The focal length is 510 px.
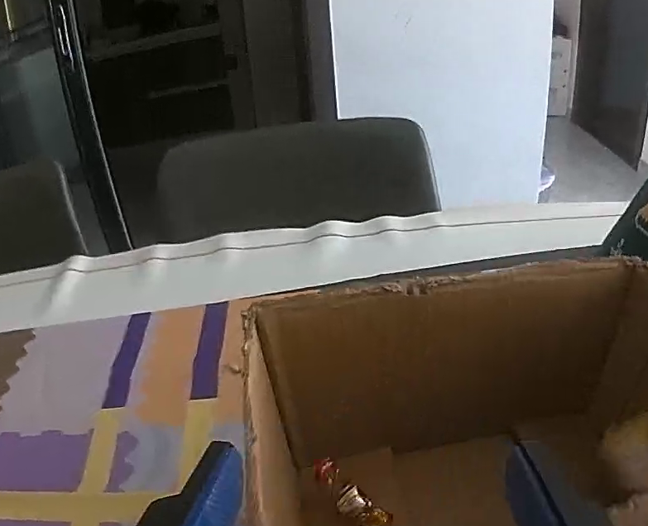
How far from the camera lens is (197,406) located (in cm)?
39.9

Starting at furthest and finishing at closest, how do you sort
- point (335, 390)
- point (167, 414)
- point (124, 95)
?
point (124, 95) → point (167, 414) → point (335, 390)

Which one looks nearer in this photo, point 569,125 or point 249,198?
point 249,198

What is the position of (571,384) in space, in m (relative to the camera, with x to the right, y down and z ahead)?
(0.167, 0.080, 0.308)

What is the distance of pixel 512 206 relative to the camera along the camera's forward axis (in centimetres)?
64.0

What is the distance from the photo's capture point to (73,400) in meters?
0.417

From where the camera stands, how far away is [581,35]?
2.843 metres

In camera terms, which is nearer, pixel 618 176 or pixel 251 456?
pixel 251 456

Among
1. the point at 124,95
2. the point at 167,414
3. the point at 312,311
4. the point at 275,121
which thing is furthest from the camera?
the point at 124,95

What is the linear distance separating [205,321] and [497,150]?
1.141 m

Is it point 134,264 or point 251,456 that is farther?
point 134,264

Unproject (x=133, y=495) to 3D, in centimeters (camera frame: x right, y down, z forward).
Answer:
(-14.4, 16.5, 32.6)

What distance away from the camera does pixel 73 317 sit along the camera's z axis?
1.738 feet

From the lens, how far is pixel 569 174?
8.047 feet

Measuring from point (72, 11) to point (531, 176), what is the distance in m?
1.437

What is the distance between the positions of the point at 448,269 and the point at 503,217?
0.146 meters

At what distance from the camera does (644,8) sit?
7.424 ft

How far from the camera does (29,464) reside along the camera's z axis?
35.5cm

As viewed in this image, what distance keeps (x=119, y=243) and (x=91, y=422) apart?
1286 millimetres

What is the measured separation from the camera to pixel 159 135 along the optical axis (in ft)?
10.368

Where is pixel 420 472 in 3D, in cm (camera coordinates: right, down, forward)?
(6.3, 13.9, 31.4)

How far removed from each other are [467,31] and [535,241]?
86.3cm

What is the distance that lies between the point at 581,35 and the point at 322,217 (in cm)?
314.1
